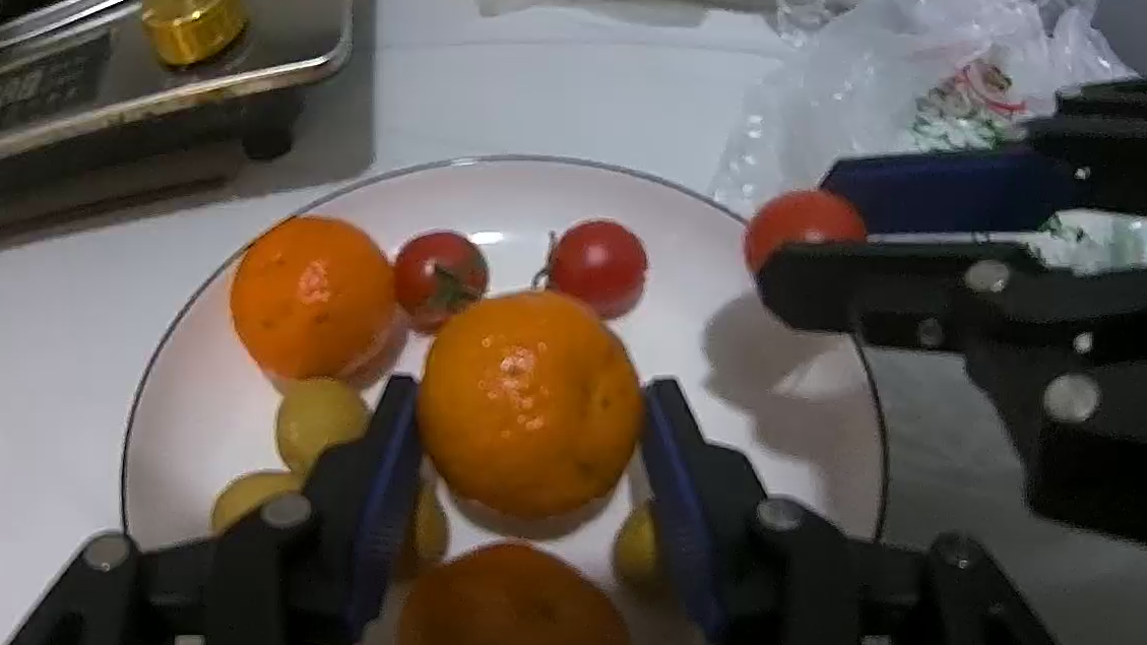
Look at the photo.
Query: From this photo, how wide is the orange @ (x=528, y=402)? Spell it out.
Result: four centimetres
Query: The orange @ (x=528, y=402) and the white plate @ (x=795, y=397): distance? Spell it out.
Result: eight centimetres
Query: How far back from the lens is the orange @ (x=528, y=402)? Spell it out.
Result: ten centimetres
Query: Depth of the white plate @ (x=795, y=397) from the viewer? Spell it out.
Result: fourteen centimetres
